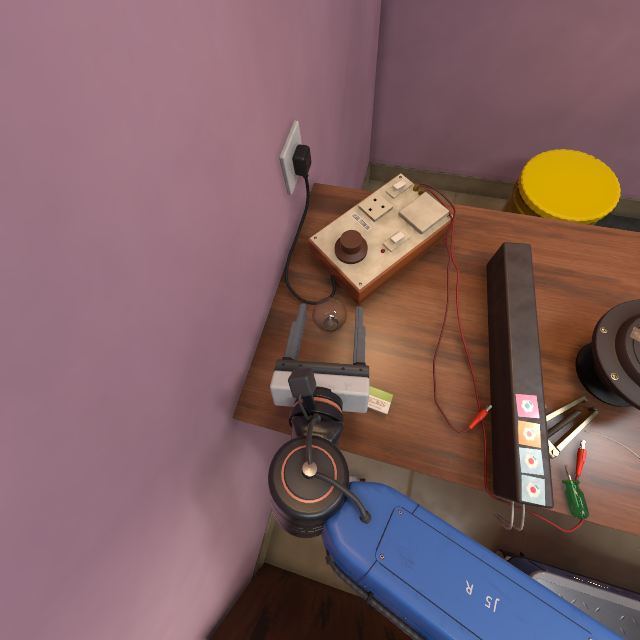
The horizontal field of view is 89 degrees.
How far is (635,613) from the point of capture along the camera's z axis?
2.666 feet

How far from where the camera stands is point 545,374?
54.6 cm

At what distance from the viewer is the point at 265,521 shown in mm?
1056

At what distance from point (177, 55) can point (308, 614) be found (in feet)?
3.93

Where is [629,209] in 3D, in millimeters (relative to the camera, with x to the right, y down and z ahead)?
(1404, -501, 1476)

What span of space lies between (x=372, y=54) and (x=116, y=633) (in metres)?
1.49

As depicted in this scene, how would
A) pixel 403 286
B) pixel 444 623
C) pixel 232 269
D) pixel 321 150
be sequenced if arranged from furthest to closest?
pixel 321 150 → pixel 403 286 → pixel 232 269 → pixel 444 623

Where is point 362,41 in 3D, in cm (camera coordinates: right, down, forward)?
(11.8, -77.4, 90.4)

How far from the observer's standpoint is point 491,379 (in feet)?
1.77

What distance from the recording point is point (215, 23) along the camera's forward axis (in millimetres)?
302

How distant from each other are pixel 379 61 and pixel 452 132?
0.41 meters

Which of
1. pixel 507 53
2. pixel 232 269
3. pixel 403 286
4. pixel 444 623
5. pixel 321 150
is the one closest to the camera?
pixel 444 623

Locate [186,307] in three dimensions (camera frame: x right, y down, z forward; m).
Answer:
(-0.146, -0.014, 0.357)

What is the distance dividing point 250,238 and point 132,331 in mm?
240

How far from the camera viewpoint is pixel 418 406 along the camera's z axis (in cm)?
54.3

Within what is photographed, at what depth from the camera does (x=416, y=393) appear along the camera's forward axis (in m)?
0.55

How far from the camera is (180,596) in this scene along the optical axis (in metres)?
0.52

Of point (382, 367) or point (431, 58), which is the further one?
point (431, 58)

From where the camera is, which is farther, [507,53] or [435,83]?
[435,83]

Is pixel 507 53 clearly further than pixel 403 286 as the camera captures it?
Yes

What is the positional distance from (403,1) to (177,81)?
1165mm

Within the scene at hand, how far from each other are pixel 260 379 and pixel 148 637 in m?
0.37

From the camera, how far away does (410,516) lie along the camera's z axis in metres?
0.31
